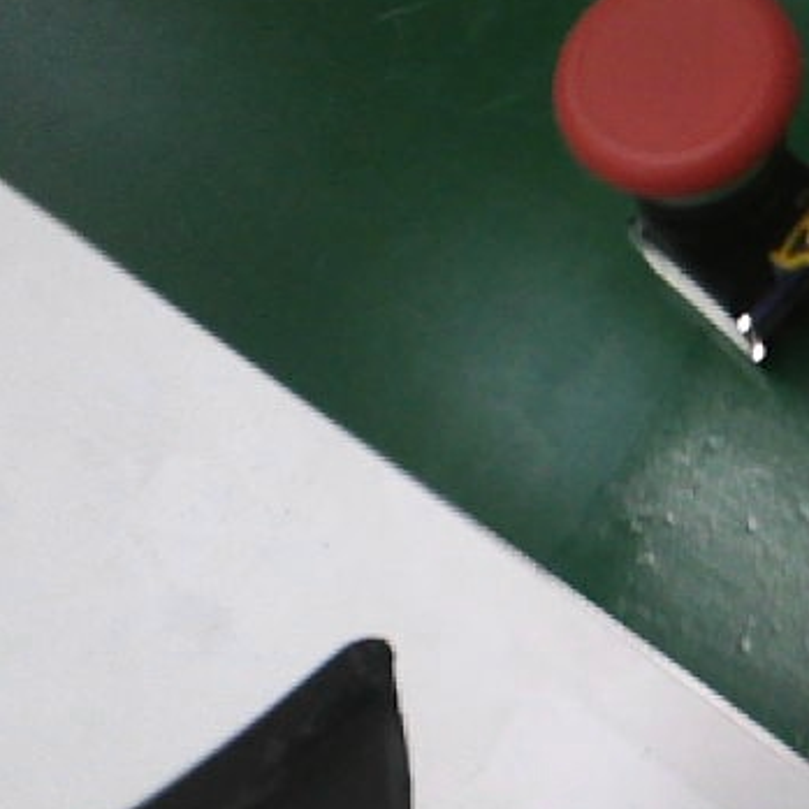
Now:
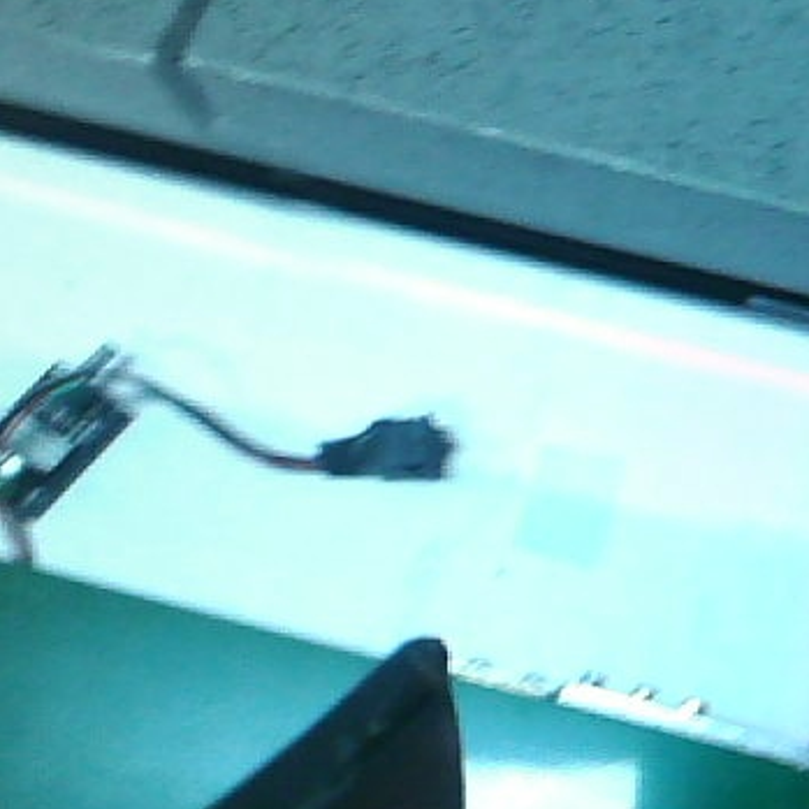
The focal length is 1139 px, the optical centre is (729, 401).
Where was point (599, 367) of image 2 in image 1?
out of view
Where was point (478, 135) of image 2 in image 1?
out of view
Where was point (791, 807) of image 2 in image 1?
out of view
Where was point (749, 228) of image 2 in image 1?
out of view
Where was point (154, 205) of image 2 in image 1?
out of view
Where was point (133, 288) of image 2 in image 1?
out of view
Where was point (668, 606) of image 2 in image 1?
out of view
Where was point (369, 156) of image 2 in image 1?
out of view
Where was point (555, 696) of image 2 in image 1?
out of view
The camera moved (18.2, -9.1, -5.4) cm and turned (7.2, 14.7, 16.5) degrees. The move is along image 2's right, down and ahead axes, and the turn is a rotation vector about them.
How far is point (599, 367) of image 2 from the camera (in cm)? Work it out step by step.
Same point in image 1: out of view, so can't triangulate
Depth ≈ 41.1 cm
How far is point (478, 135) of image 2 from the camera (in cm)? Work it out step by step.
Same point in image 1: out of view, so can't triangulate
Depth ≈ 34.2 cm
